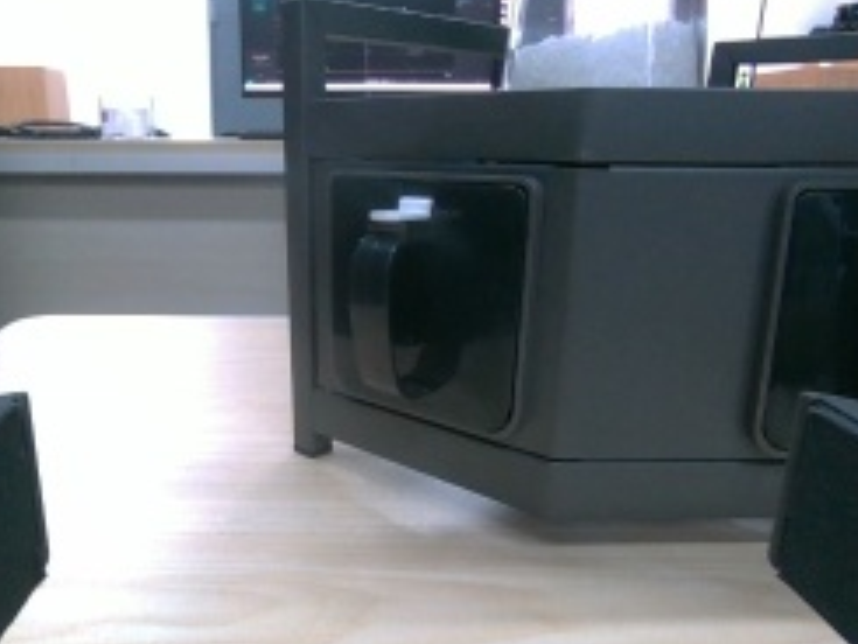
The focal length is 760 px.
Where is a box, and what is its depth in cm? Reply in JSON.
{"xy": [674, 299], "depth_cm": 25.4}
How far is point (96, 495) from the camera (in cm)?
32.3
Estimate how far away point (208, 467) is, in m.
0.355
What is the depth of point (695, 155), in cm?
24.3
